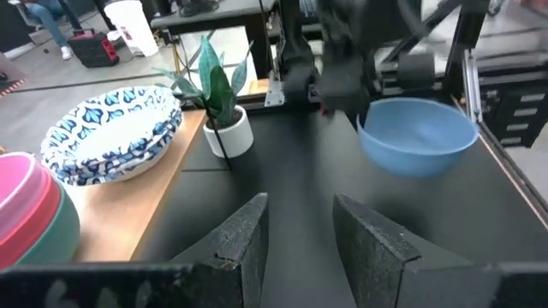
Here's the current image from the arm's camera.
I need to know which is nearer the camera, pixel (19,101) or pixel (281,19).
pixel (281,19)
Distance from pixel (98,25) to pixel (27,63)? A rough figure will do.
~134 cm
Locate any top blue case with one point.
not found
